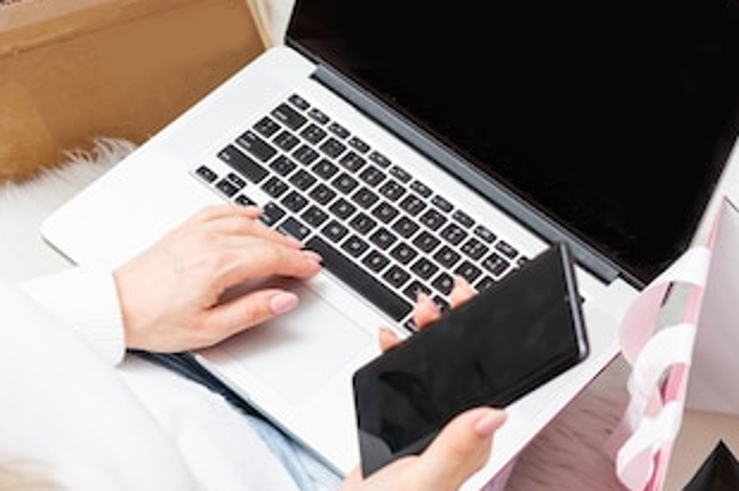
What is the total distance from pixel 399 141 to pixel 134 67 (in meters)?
0.24

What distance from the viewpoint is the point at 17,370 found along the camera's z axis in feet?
2.60

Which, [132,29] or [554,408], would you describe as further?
[132,29]

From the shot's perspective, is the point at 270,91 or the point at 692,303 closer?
the point at 692,303

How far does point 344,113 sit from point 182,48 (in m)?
0.16

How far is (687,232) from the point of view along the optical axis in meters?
0.91

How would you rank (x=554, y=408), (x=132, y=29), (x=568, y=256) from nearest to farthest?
(x=568, y=256) → (x=554, y=408) → (x=132, y=29)

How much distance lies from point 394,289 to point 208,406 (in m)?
0.15

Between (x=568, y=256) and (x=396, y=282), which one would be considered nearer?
(x=568, y=256)

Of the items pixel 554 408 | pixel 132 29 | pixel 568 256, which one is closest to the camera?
pixel 568 256

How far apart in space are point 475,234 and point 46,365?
1.06 ft

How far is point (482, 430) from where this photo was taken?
74 cm

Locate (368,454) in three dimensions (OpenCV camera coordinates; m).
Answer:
(0.00, 0.12, 0.81)

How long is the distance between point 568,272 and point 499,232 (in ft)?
0.77

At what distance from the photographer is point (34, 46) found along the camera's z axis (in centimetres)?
109

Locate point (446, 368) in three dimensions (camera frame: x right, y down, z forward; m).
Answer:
(0.04, 0.07, 0.78)

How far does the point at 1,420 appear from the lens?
2.51 feet

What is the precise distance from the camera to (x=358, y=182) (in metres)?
1.02

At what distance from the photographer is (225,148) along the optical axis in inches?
41.1

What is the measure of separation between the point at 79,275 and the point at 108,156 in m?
0.28

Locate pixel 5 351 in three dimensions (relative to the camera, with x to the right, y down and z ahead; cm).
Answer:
(-20, 6, 80)

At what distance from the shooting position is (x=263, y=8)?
1275mm

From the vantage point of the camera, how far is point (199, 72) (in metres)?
1.16
